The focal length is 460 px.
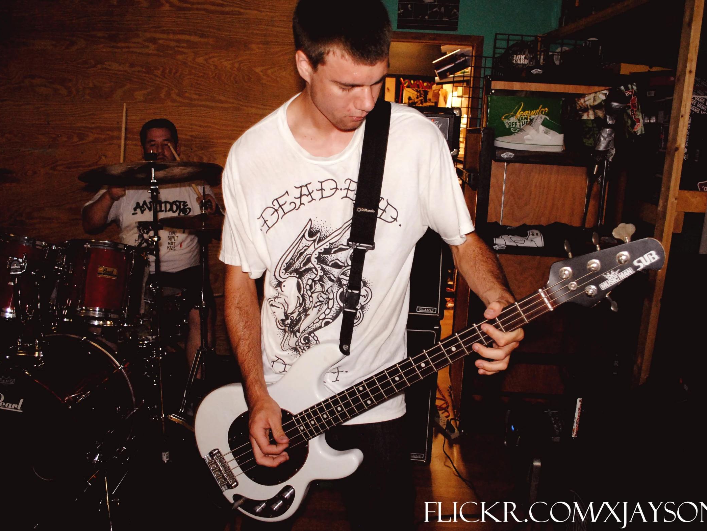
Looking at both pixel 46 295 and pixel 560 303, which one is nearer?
pixel 560 303

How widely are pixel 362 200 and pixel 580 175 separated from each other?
2.06m

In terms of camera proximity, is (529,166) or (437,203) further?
(529,166)

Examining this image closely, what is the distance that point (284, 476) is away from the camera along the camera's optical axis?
149 cm

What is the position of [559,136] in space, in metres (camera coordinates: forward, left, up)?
(2.66, -1.20, 0.75)

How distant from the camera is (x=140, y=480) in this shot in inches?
98.1

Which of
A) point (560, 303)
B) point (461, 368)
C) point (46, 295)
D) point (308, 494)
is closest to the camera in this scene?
point (560, 303)

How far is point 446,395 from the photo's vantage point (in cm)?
355

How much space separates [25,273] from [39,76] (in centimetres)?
222

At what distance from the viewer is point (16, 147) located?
3705 millimetres

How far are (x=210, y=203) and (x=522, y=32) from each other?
336 centimetres

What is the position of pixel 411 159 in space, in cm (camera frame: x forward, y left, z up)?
(135, -17, 31)

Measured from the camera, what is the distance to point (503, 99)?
2.80 meters

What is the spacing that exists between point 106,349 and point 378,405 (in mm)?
1719

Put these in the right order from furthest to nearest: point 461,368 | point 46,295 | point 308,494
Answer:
point 461,368, point 46,295, point 308,494

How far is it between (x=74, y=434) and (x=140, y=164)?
1394mm

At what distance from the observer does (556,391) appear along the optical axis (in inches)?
116

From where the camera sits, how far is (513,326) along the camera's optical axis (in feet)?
3.90

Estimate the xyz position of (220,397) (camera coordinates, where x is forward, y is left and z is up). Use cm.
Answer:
(156, 46, -45)

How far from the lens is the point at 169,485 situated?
96.8 inches

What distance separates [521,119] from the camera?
2806 mm

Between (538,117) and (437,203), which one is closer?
(437,203)

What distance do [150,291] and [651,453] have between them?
2.62 meters
